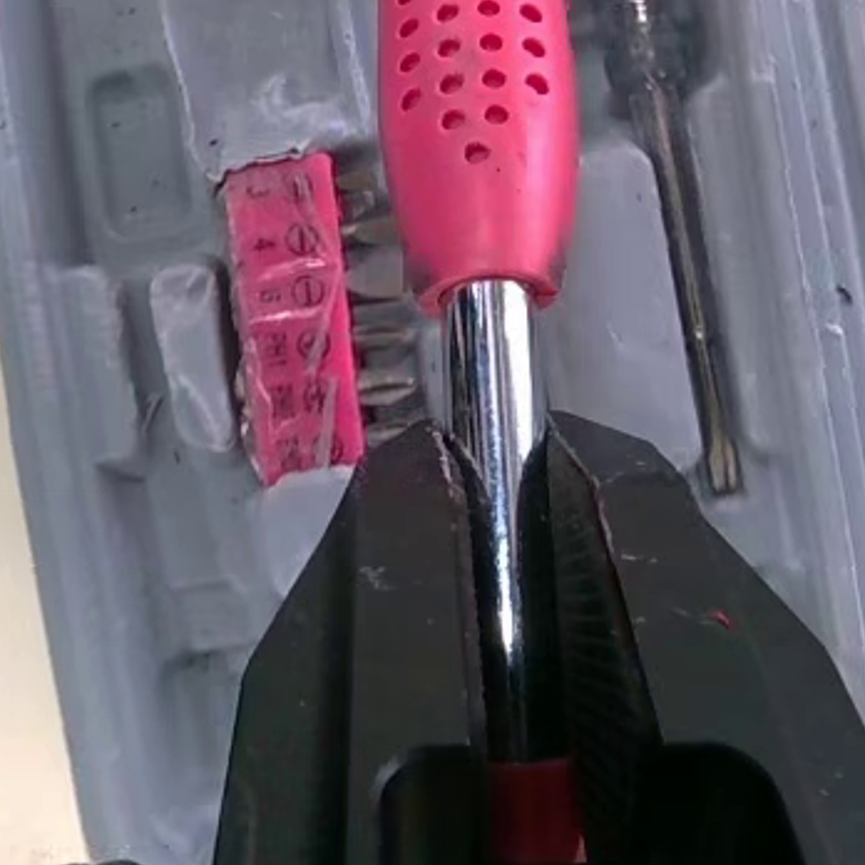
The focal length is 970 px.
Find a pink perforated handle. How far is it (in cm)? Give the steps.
Position in the image: (475, 58)
Opposite edges: (382, 42), (565, 32)
Apparent span = sqrt((565 - 382)^2 + (42 - 32)^2) = 183 px
Real span ≈ 2.0 cm
Depth = focal length * real span / apparent span = 970 * 2.0 / 183 = 10.6 cm
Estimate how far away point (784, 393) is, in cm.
13.6
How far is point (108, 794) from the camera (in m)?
0.14
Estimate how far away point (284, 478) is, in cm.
14.1
